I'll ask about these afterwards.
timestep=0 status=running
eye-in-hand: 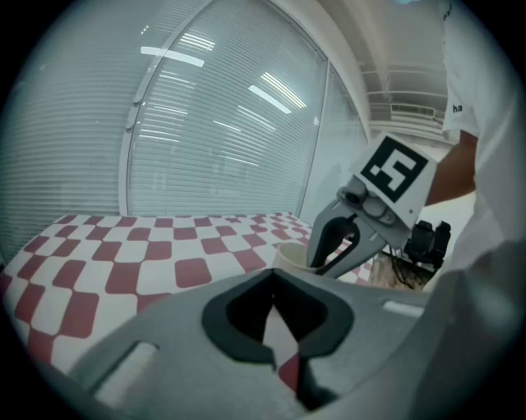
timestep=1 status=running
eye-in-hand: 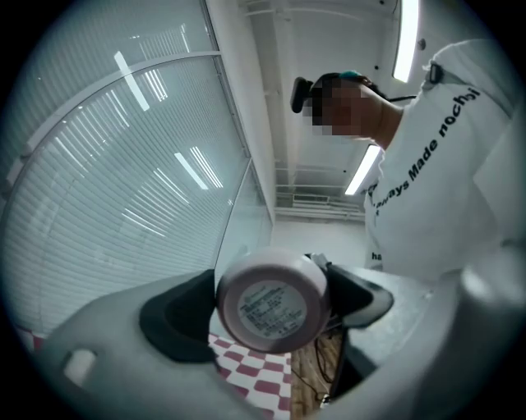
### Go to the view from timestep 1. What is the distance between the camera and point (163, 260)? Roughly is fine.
478 millimetres

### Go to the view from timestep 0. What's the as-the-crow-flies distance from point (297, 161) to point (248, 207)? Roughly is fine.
506 millimetres

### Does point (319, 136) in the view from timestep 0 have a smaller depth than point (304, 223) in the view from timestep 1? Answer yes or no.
yes

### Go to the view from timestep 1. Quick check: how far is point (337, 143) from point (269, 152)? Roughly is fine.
1382 millimetres

